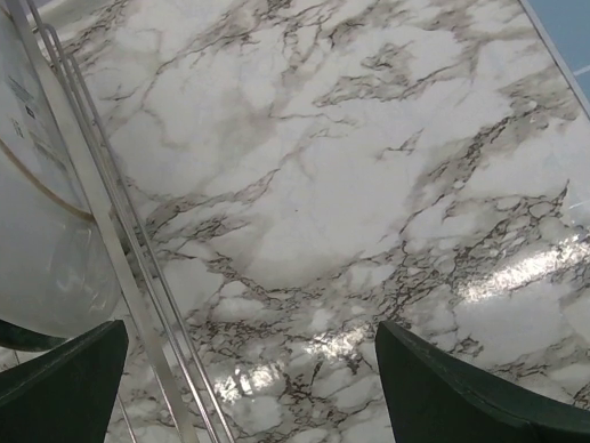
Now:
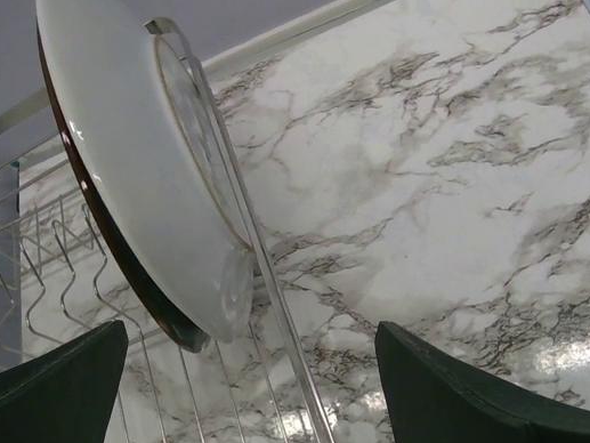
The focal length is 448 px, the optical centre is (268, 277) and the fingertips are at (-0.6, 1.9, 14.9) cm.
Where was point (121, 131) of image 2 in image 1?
out of view
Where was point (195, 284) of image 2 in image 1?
[13, 281]
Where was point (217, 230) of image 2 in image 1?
[37, 207]
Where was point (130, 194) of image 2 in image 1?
out of view
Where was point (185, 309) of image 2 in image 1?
out of view
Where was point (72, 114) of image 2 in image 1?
out of view
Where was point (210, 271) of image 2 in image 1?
[35, 260]
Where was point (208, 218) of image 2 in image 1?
[20, 195]
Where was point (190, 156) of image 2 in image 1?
out of view
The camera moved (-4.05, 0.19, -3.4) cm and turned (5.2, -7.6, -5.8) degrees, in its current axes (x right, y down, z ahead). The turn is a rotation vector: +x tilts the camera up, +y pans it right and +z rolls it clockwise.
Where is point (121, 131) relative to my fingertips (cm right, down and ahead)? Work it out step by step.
Same point in image 1: out of view, so can't triangulate
Depth ~ 17.3 cm
Right of the camera = (x - centre x) * depth / focal length = (121 - 268) * 17.3 / 448 = -5.7 cm
Down from the camera = (y - centre y) * depth / focal length = (131 - 277) * 17.3 / 448 = -5.6 cm
Offset = (right, down, depth) - fingertips = (-5.7, -5.6, 17.3) - (-0.6, 1.9, 14.9) = (-5.1, -7.5, 2.4) cm
Between the fingers? no
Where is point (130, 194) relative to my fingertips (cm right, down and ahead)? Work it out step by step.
Same point in image 1: out of view, so can't triangulate
Depth ~ 17.1 cm
Right of the camera = (x - centre x) * depth / focal length = (130 - 268) * 17.1 / 448 = -5.3 cm
Down from the camera = (y - centre y) * depth / focal length = (194 - 277) * 17.1 / 448 = -3.2 cm
Offset = (right, down, depth) - fingertips = (-5.3, -3.2, 17.1) - (-0.6, 1.9, 14.9) = (-4.7, -5.1, 2.2) cm
Between the fingers? no
